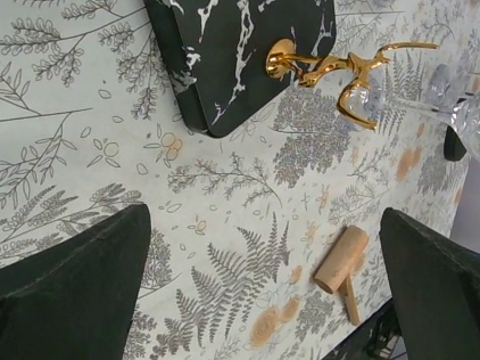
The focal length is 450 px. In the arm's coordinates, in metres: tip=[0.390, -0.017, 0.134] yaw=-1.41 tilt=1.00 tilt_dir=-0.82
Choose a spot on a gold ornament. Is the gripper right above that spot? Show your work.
Gold ornament: pixel (337, 66)
Going straight down, the gripper lands at: (80, 145)
Gap right in the picture ≈ 0.129 m
Gap up in the picture ≈ 0.027 m
Picture right, in the arm's axes = (cos(yaw), sin(yaw)) = (cos(-1.41), sin(-1.41)) = (0.160, -0.987)
Picture up, in the arm's axes = (-sin(yaw), cos(yaw)) = (0.987, 0.160)
Move = gap right * picture right + gap up * picture up = 0.129 * (0.160, -0.987) + 0.027 * (0.987, 0.160) = (0.047, -0.123) m
Goal = tip + move = (0.390, -0.017) + (0.047, -0.123) = (0.437, -0.140) m
Length of the move = sqrt(0.047^2 + (-0.123)^2) = 0.132 m
Lined up (within 0.02 m)? 0.132 >= 0.02, so no
